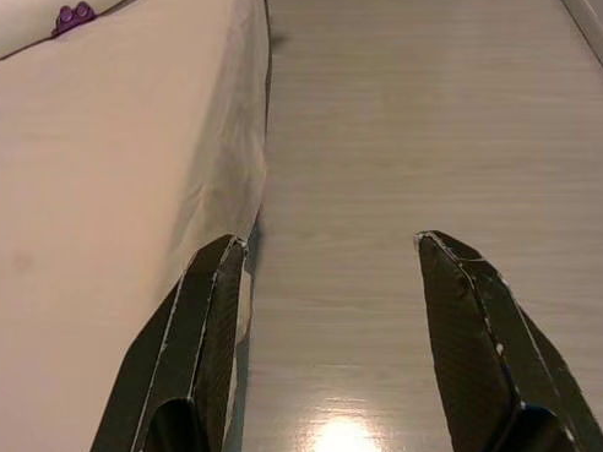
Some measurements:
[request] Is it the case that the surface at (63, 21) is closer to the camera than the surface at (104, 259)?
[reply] No
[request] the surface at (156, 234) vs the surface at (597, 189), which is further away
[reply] The surface at (597, 189)
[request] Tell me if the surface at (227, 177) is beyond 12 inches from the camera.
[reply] Yes
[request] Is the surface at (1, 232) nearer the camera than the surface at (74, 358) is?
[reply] No
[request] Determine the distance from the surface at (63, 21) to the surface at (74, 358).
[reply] 23.7 inches
